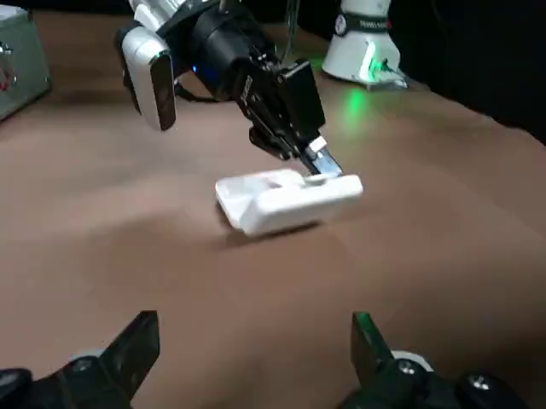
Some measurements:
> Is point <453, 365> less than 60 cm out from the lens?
yes
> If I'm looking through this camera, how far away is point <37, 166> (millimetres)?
397 mm
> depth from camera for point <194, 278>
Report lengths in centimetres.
29.7 cm
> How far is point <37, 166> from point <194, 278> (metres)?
0.264 m
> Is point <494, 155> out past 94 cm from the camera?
no
